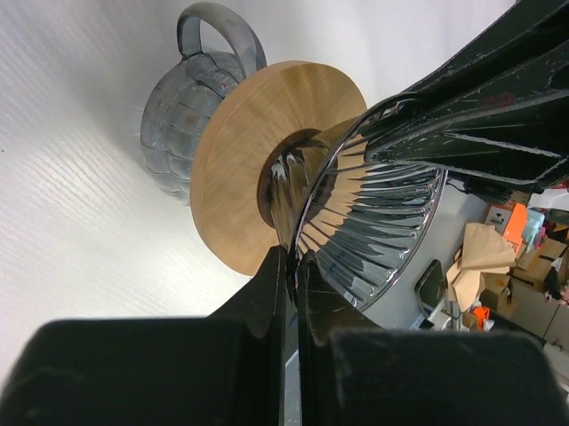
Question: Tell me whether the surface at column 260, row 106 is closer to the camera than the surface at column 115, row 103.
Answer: yes

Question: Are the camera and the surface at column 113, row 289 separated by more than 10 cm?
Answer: yes

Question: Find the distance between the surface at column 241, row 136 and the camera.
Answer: 14.9 cm

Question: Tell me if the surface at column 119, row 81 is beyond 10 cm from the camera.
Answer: yes

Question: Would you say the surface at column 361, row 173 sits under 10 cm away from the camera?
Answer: no

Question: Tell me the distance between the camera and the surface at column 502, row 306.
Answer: 256.9 cm

